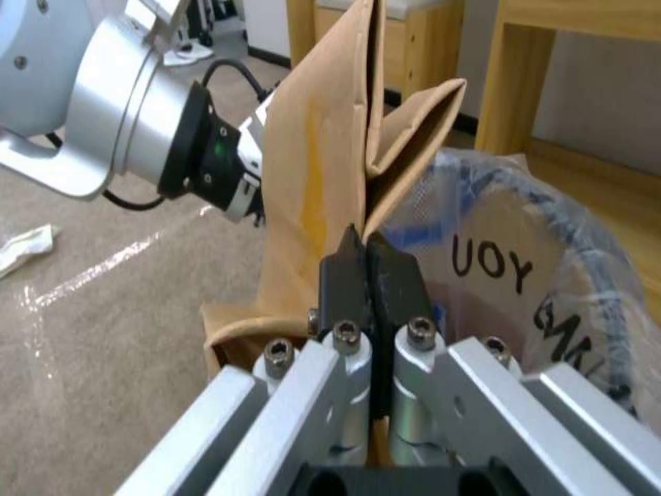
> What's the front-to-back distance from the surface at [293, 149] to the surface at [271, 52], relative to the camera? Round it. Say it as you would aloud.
one hundred eighty-nine centimetres
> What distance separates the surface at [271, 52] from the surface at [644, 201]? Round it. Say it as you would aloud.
one hundred eighty-seven centimetres
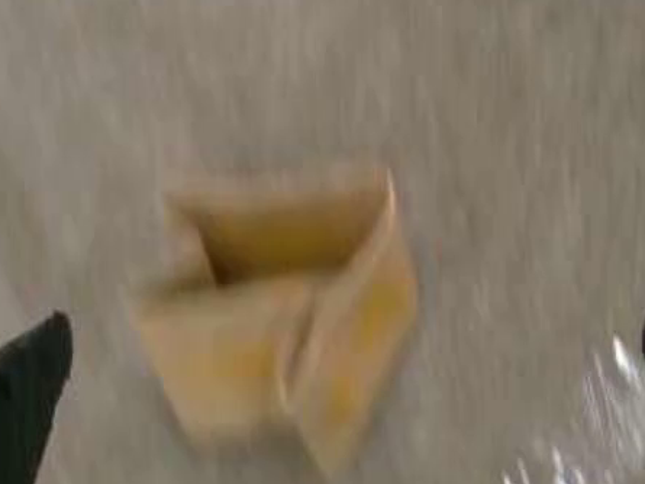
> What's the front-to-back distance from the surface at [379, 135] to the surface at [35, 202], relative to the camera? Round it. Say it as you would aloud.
eight centimetres
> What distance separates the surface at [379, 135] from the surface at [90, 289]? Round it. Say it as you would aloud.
twenty-one centimetres
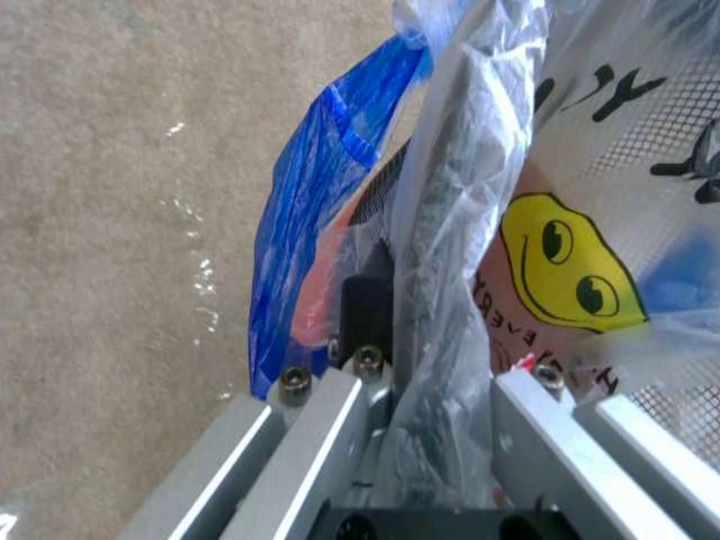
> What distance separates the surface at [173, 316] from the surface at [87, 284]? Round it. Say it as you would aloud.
eight centimetres
